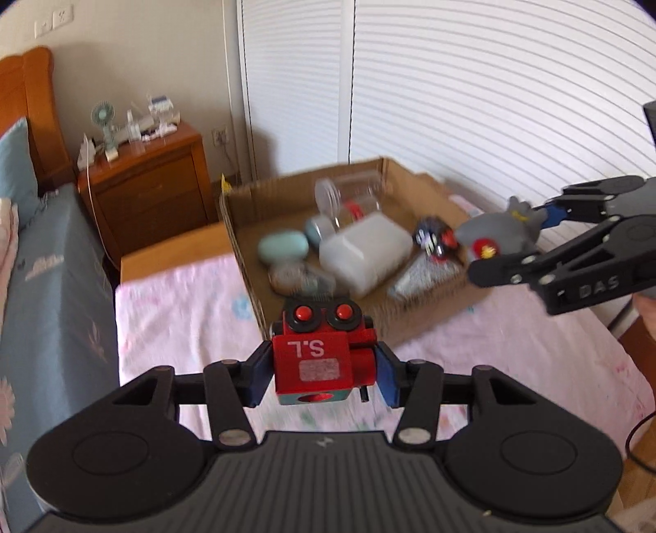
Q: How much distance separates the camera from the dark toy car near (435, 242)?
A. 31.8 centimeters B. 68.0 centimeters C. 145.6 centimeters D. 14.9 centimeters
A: A
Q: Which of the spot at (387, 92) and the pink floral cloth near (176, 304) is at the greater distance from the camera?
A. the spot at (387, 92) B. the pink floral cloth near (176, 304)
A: A
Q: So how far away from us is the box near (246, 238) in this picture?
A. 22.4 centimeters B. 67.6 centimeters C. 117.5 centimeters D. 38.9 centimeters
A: D
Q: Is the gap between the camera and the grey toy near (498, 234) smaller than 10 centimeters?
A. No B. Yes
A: A
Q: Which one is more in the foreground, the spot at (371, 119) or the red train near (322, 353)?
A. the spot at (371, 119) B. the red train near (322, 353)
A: B
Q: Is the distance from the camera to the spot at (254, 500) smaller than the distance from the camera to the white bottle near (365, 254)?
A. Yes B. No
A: A
